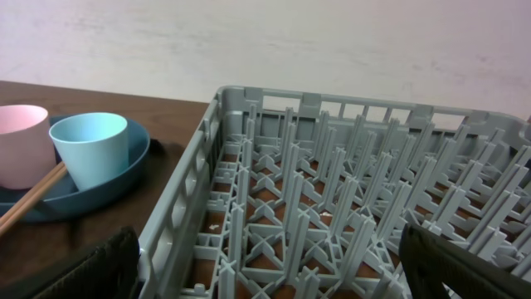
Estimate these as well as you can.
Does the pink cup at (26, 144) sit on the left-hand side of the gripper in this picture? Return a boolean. True
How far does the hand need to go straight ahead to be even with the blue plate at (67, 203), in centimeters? Roughly 14.7 centimeters ahead of the tips.
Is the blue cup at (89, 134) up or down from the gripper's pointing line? In the gripper's own frame, pointing straight at the blue cup at (89, 134) requires the gripper to move down.
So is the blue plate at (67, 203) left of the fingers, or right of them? For the blue plate at (67, 203), it's left.
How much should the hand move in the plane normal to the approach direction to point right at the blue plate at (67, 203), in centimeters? The gripper should go 19.7 centimeters left and 9.0 centimeters down.
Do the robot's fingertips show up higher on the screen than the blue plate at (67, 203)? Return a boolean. False.
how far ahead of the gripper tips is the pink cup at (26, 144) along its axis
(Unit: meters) That'd be 0.191 meters.
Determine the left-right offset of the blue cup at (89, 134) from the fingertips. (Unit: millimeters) Best guess: 211 millimeters left.
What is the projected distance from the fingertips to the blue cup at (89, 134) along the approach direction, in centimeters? 22.7 centimeters along the approach axis.
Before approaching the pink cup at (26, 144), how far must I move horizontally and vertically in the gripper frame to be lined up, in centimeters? The alignment correction needed for the pink cup at (26, 144) in the end effector's frame is 25.8 centimeters left and 4.6 centimeters down.
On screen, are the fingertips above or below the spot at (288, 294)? The fingertips appear above the spot at (288, 294) in the camera image.
